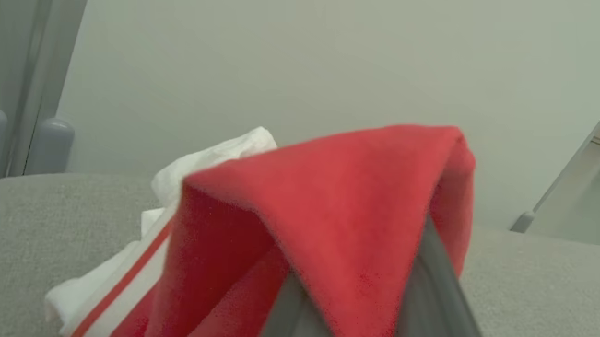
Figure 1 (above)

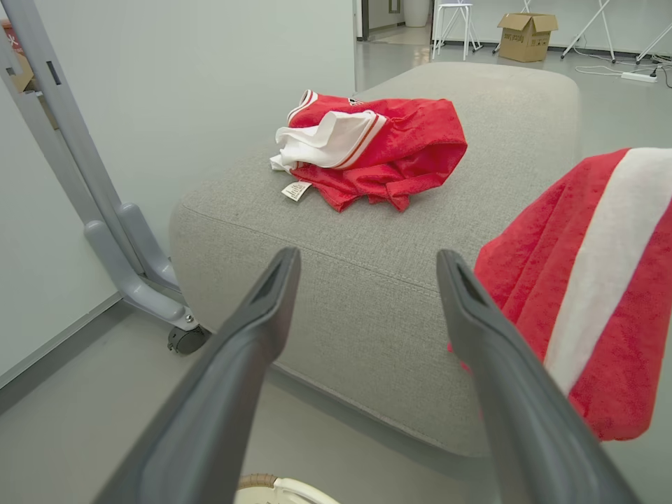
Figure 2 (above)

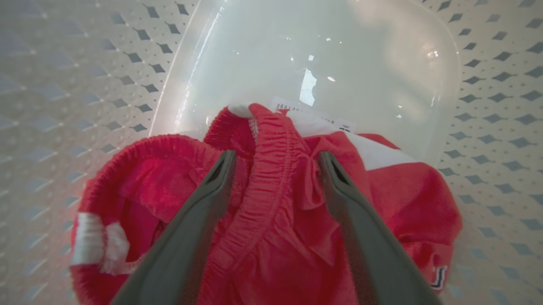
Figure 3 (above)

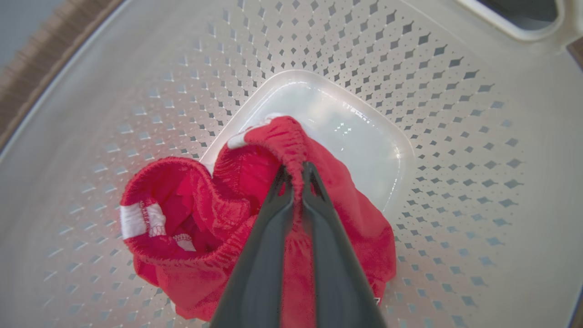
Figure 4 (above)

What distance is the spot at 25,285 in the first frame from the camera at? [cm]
around 27.2 cm
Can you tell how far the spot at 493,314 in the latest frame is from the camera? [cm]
around 12.0 cm
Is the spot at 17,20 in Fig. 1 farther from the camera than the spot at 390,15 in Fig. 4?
yep
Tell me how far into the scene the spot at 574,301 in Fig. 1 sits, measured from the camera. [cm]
around 47.0 cm
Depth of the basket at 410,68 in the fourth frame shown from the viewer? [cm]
around 16.6 cm
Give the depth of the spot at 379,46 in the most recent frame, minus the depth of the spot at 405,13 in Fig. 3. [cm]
2.8 cm
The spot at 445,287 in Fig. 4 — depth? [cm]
around 15.4 cm
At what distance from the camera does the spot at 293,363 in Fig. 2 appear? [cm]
around 48.4 cm
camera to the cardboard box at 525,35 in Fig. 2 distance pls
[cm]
around 263.3 cm
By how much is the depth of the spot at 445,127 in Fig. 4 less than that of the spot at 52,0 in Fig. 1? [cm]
33.4 cm
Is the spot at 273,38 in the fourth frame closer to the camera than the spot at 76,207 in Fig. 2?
yep
